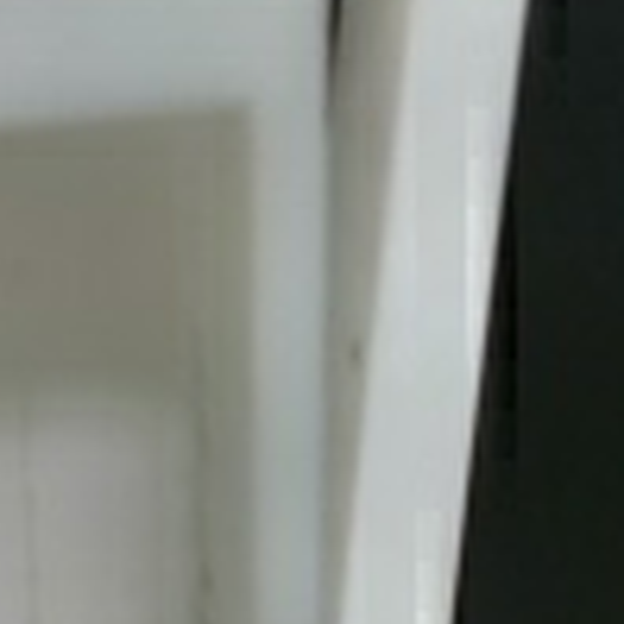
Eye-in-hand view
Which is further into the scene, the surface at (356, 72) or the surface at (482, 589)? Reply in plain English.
The surface at (482, 589) is further.
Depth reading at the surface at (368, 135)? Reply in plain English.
It's roughly 17.1 cm from the lens.
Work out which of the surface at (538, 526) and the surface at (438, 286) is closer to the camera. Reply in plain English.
Going with the surface at (438, 286).
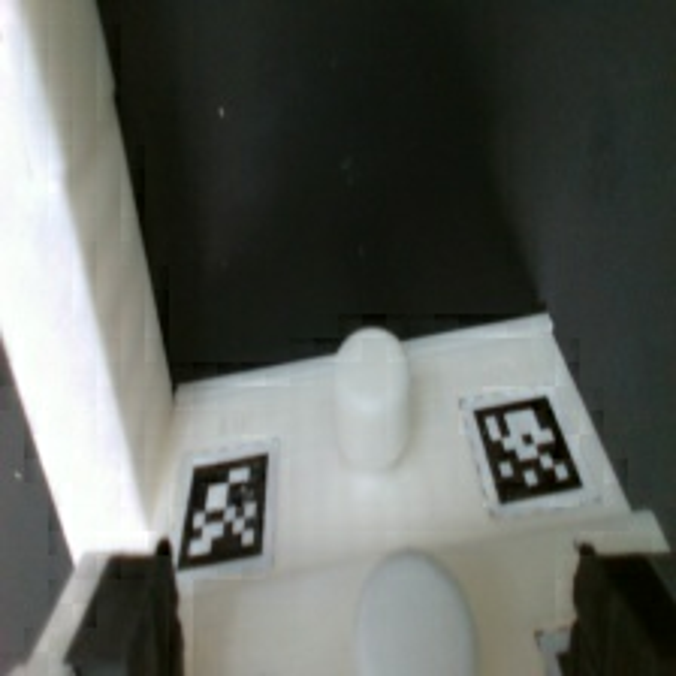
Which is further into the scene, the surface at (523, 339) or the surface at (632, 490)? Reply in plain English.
The surface at (632, 490) is further.
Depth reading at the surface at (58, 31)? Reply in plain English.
It's roughly 9.3 cm from the lens.
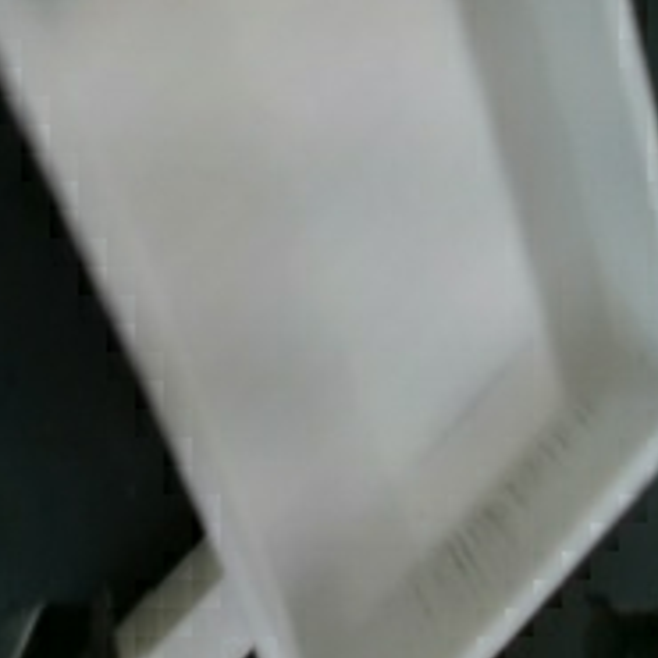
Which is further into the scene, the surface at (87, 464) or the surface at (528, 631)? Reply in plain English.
The surface at (528, 631) is further.
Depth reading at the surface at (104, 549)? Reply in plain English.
It's roughly 21.8 cm from the lens.
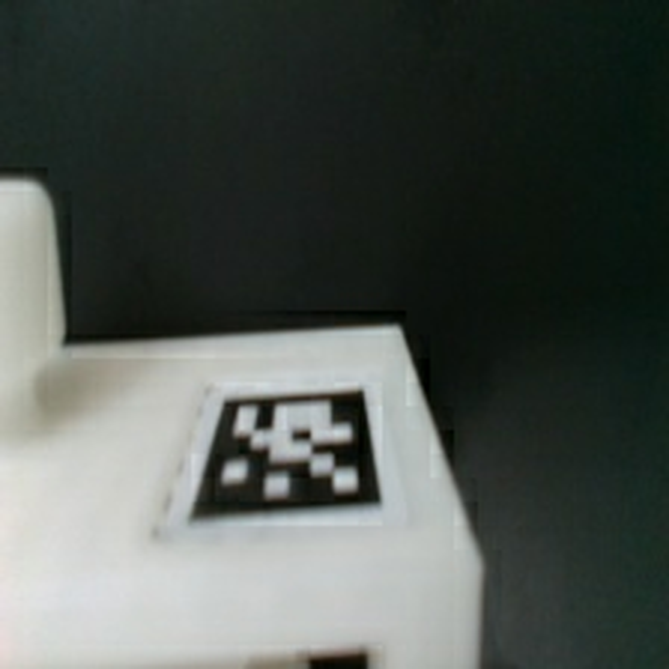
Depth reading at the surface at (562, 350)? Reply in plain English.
It's roughly 8.9 cm from the lens.
